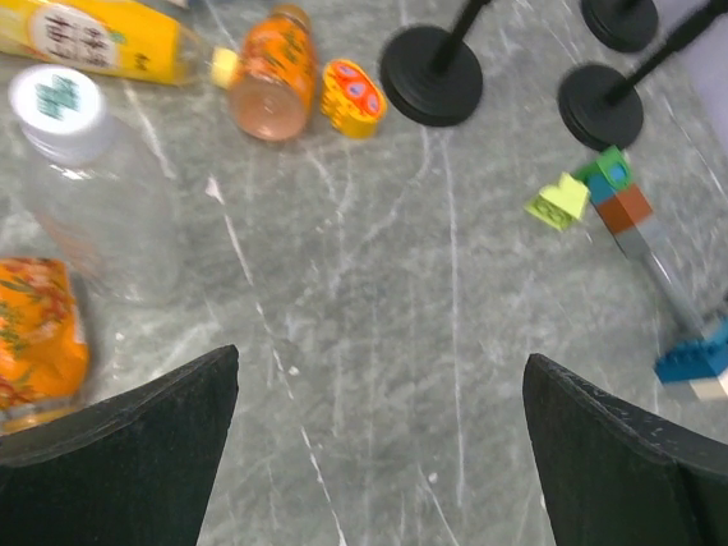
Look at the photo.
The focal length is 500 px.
Q: Which way in the image should the orange bottle at (271, 85) be dragged so it ends up nearer the white cap at (59, 106), right or left?
A: Left.
Q: Advising a photographer using on-camera flash on two matching objects: which risks being overexposed, the orange bottle at (271, 85) or the white cap at (59, 106)?
A: The white cap.
Q: A point further along the ray from the white cap at (59, 106) past the orange bottle at (271, 85) lies on which side of the orange bottle at (271, 85), left or right?
A: Right.
Q: Should a hand pushing the yellow bottle at (104, 33) toward the gripper rest on its right side, camera's view?
A: No.
Q: Suppose a sound pulse were emitted from the camera. Which would it hit sooner, the white cap at (59, 106) or the orange bottle at (271, 85)?
A: The white cap.
Q: To slide the yellow bottle at (104, 33) to the nearest side edge of the photo, which way should it move, left or right?
A: Left.
